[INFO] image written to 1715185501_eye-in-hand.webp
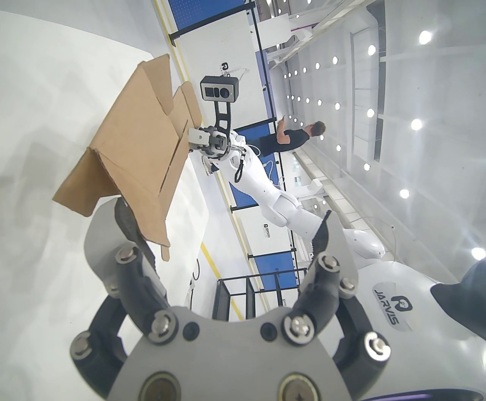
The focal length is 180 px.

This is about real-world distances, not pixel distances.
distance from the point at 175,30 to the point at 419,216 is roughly 5.26 m
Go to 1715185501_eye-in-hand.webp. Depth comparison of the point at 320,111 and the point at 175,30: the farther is the point at 320,111.
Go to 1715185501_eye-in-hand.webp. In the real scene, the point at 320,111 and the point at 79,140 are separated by 6.72 m, point to point.
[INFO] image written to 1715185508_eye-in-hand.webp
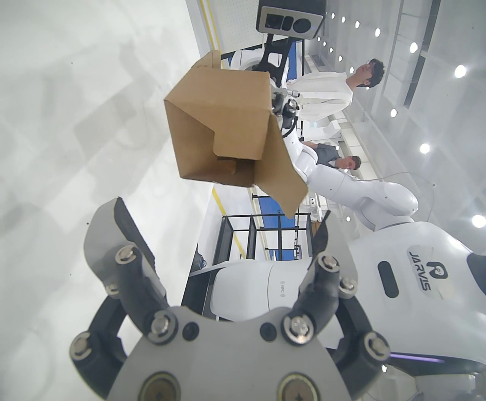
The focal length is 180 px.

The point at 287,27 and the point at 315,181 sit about 0.44 m from each other.
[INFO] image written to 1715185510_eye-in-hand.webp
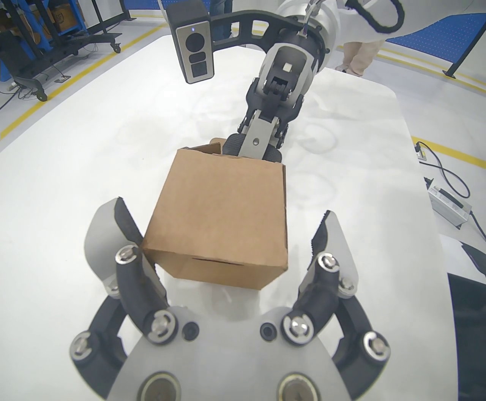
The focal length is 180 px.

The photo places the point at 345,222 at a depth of 0.21 m.
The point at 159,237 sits 0.10 m from the camera.
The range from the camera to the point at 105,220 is 0.09 m.
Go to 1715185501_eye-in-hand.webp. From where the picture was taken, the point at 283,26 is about 3.80 m away.
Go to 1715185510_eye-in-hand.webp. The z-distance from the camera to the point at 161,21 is 2.48 m.
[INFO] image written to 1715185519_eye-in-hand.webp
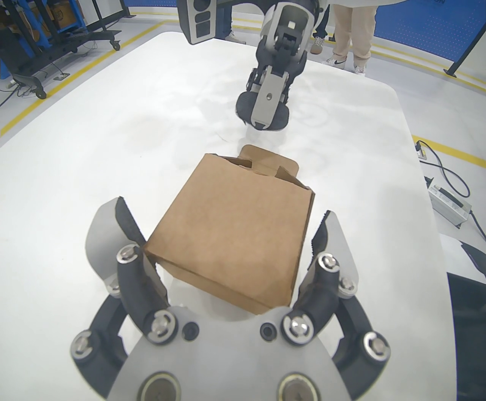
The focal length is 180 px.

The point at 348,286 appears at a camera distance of 0.08 m.
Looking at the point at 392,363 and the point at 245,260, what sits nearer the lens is the point at 245,260.
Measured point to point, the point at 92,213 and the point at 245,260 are 0.18 m apart.
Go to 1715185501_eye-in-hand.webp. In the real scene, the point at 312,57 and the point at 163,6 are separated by 4.81 m, point to point.
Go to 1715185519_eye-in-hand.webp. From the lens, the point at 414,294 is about 0.17 m away.
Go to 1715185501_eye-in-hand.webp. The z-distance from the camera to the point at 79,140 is 0.26 m.
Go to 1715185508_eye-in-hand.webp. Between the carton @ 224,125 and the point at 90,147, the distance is 0.16 m.
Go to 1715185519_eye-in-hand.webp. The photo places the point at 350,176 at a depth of 0.24 m.
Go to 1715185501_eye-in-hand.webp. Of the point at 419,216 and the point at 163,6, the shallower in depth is the point at 163,6.
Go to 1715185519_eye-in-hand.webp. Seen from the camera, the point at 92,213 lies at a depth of 0.19 m.
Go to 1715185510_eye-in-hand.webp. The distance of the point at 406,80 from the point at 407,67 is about 0.45 m.
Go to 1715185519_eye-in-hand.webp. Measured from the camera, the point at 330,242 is 0.09 m away.
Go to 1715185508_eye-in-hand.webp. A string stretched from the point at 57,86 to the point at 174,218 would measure 0.25 m.
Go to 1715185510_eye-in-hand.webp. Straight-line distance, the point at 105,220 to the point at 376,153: 0.35 m.
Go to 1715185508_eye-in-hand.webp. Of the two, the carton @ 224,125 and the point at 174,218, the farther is the point at 174,218.
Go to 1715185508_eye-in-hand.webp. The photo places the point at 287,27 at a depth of 0.18 m.
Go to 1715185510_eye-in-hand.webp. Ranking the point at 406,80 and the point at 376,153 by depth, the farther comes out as the point at 406,80.
